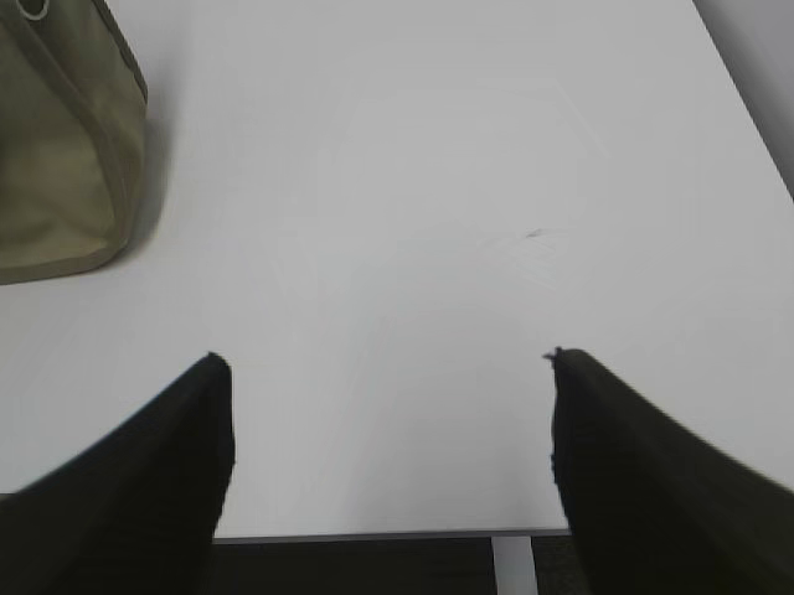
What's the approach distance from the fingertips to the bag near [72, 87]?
24 cm.
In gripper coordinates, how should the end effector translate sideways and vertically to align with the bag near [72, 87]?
Left 16 cm and up 3 cm.
